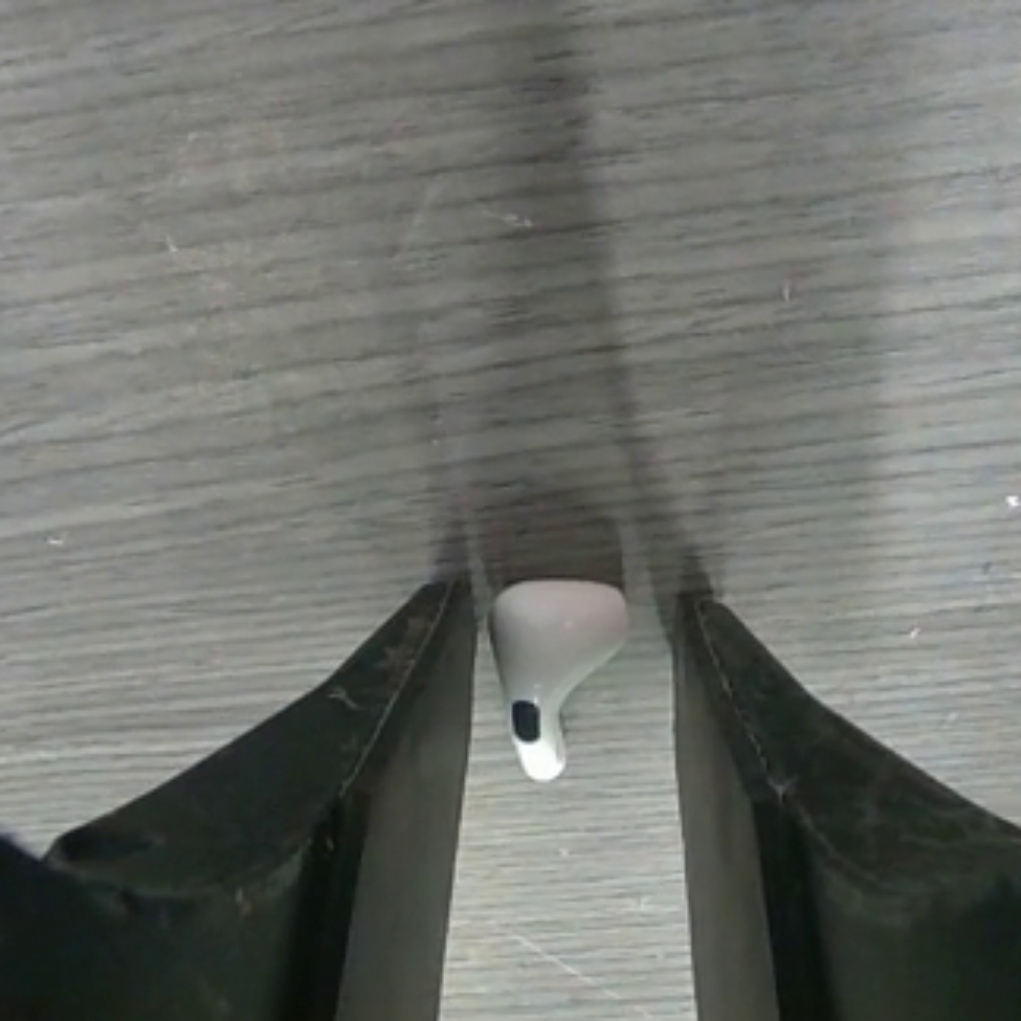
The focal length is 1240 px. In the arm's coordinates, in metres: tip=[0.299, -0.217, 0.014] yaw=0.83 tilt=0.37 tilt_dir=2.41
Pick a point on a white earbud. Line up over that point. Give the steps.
White earbud: pixel (560, 626)
Where the gripper would land: (566, 613)
Error right in the picture ~ -0.001 m
Error up in the picture ~ 0.001 m
Picture right, in the arm's axes = (cos(yaw), sin(yaw)) = (cos(0.83), sin(0.83)) = (0.675, 0.738)
Picture up, in the arm's axes = (-sin(yaw), cos(yaw)) = (-0.738, 0.675)
Move = error right * picture right + error up * picture up = -0.001 * (0.675, 0.738) + 0.001 * (-0.738, 0.675) = (-0.001, 0.000) m
Goal = tip + move = (0.299, -0.217) + (-0.001, 0.000) = (0.298, -0.217) m
Distance to move = sqrt((-0.001)**2 + 0.000**2) = 0.001 m
Lined up before the move (within 0.02 m)? 0.001 < 0.02, so yes
